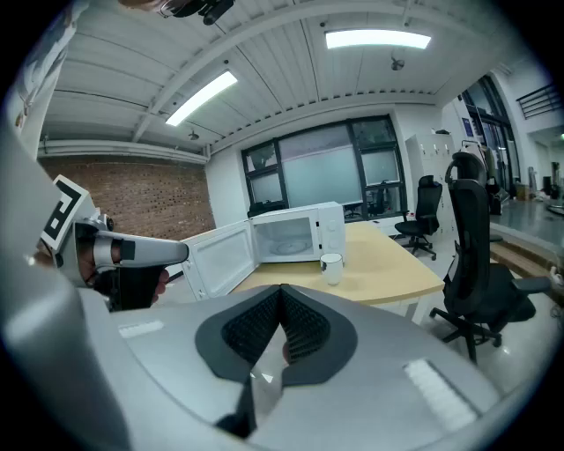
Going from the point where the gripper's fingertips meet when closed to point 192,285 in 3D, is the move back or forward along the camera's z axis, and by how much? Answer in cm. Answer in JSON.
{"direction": "forward", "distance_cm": 22.8}

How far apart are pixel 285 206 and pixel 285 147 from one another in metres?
1.39

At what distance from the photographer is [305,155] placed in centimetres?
273.6

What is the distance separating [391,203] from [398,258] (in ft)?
8.81

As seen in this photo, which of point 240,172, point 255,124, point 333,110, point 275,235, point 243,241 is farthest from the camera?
point 240,172

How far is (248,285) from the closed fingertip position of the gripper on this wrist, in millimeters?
461

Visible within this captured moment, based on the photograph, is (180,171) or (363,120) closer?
(363,120)

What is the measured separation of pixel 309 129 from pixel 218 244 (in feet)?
10.22

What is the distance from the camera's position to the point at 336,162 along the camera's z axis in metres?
2.56

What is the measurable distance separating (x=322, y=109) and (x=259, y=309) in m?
3.07

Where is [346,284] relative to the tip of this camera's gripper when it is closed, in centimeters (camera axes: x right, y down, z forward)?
(22.4, 15.7, 29.8)

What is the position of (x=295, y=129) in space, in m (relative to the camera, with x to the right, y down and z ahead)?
(0.278, -2.067, 2.558)

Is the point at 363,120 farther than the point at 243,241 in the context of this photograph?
Yes

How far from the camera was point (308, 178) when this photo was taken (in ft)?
9.22

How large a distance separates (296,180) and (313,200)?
0.59 meters

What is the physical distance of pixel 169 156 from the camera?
7.013 feet

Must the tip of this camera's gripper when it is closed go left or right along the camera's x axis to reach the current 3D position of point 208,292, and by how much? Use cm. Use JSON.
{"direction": "left", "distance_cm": 23.7}

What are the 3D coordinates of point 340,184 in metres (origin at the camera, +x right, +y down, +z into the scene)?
(1.210, -0.815, 2.612)

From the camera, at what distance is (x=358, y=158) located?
234.4 centimetres

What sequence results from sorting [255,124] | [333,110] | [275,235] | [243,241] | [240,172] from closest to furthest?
[243,241], [275,235], [333,110], [255,124], [240,172]

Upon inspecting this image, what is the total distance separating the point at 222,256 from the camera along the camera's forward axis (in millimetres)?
466

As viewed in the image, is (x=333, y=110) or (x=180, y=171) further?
(x=180, y=171)

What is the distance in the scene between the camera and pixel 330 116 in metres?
2.15

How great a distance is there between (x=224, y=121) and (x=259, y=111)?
0.74 m

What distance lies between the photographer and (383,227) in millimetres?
2306

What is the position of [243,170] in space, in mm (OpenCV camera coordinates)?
(-989, -1334, 3156)

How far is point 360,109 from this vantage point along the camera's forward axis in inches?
73.19
